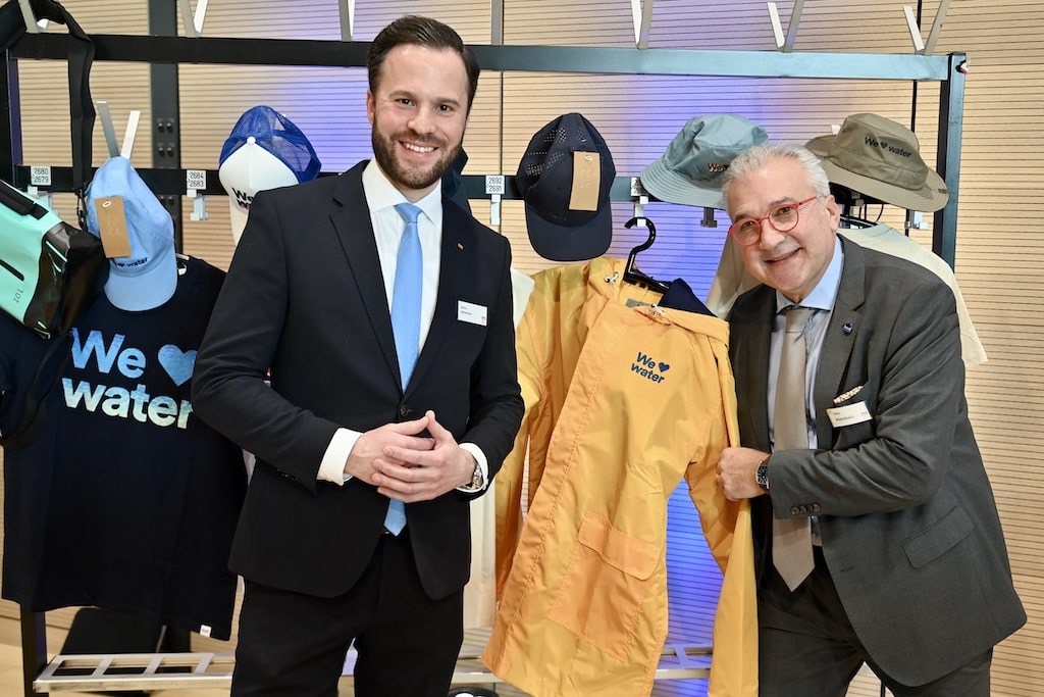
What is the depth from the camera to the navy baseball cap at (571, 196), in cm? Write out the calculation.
Edges: (564, 113), (564, 262)
Physical size across the line of sight: about 28.6 cm
Size in pixels = 262 - 113 = 149 px
Focal length: about 980 px
Distance = focal length * physical size / size in pixels = 980 * 28.6 / 149 = 188.1 cm
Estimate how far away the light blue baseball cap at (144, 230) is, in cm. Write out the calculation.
Edges: (111, 157), (151, 309)
Physical size across the line of sight: about 29.5 cm
Size in pixels = sqrt((151 - 111)^2 + (309 - 157)^2) = 157 px
Distance = focal length * physical size / size in pixels = 980 * 29.5 / 157 = 184.1 cm
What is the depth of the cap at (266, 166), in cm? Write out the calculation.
Edges: (232, 234), (320, 161)
Physical size across the line of sight: about 21.7 cm
Size in pixels = sqrt((320 - 232)^2 + (234 - 161)^2) = 114 px
Distance = focal length * physical size / size in pixels = 980 * 21.7 / 114 = 186.5 cm
